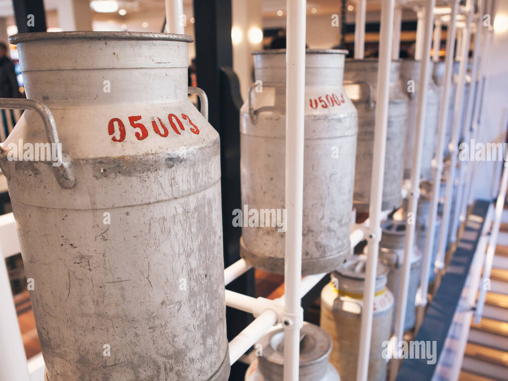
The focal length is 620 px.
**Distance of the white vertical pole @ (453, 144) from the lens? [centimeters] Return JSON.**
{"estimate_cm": 327.6}

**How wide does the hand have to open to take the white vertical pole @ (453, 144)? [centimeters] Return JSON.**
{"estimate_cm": 4.2}

